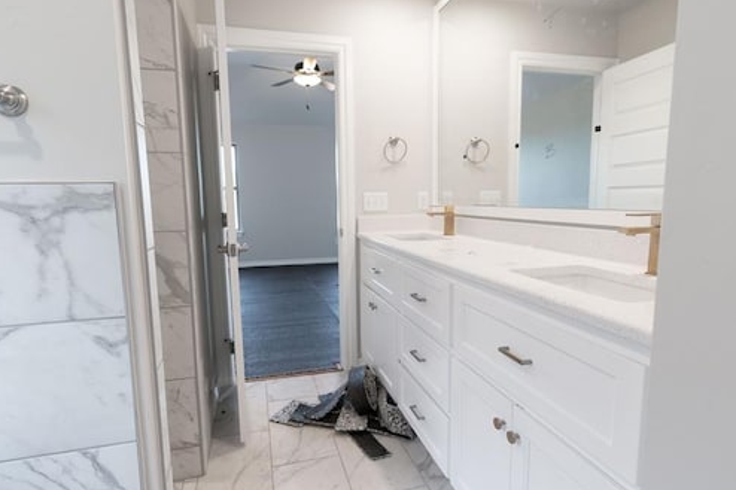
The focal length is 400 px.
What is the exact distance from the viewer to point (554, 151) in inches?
69.8

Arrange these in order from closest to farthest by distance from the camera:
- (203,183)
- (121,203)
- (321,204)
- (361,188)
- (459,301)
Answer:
(121,203)
(459,301)
(203,183)
(361,188)
(321,204)

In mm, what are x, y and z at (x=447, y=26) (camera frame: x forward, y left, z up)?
(2493, -486, 1332)

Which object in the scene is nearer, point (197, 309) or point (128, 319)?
point (128, 319)

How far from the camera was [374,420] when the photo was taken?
2.00 m

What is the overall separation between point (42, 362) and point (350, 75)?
7.09 ft

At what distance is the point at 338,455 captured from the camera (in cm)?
177

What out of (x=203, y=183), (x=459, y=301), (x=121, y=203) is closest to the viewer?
(x=121, y=203)

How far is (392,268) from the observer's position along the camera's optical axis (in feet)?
6.23

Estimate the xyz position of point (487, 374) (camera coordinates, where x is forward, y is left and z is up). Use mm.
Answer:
(1127, -335, -362)

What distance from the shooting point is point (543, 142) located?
1.84 metres

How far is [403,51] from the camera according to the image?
2547 millimetres

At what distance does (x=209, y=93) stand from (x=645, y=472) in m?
2.22

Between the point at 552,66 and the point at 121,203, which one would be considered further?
the point at 552,66

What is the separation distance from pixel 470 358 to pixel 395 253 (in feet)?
2.35

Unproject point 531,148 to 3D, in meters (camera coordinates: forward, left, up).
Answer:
(1.91, -0.76, 0.45)

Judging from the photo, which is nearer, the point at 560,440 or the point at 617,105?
the point at 560,440

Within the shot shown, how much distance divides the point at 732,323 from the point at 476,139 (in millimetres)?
2104

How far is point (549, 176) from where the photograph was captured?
70.6 inches

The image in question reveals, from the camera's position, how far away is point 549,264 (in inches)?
54.2

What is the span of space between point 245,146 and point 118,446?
6230mm

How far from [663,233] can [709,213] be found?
65 mm

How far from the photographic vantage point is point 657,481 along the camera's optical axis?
52 centimetres
